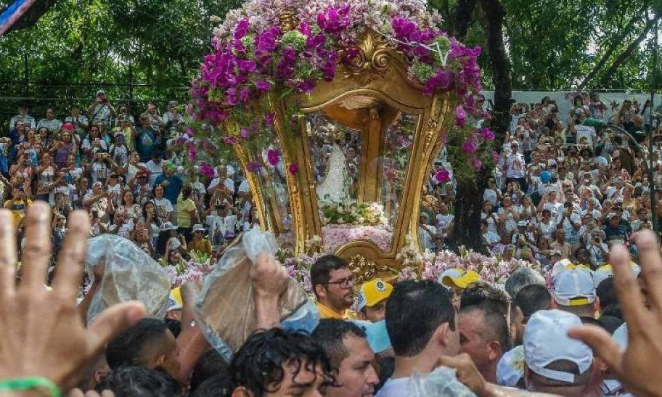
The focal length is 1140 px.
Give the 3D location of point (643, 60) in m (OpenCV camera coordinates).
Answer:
(9.31, -4.11, 33.70)

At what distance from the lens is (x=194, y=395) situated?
3.81 metres

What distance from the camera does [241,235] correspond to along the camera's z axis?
444 centimetres

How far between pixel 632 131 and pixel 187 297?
21596 mm

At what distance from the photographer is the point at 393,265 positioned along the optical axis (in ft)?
32.7

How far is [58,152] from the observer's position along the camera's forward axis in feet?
60.0

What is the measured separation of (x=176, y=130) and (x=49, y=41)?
5319 mm

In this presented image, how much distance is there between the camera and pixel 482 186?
17.1 metres

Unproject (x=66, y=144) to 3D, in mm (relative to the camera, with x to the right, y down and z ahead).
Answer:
(-4247, -863, 18422)

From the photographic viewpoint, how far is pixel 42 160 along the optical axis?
17.7 metres

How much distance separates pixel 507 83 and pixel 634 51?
1751cm

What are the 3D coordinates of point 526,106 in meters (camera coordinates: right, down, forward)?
(4.39, -2.07, 25.47)

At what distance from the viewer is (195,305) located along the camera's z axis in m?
4.26

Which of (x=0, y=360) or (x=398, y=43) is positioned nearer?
(x=0, y=360)

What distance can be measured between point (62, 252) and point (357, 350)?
238 cm

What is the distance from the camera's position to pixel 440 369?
3021 mm

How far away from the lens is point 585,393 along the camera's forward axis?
3900mm

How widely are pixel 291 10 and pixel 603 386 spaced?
18.7ft

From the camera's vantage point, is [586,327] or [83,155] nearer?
[586,327]

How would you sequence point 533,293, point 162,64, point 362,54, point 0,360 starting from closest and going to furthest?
point 0,360, point 533,293, point 362,54, point 162,64

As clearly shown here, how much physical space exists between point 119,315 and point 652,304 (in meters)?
0.98

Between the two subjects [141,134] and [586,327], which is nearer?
[586,327]

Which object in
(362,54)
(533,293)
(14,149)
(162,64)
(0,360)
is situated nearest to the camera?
(0,360)
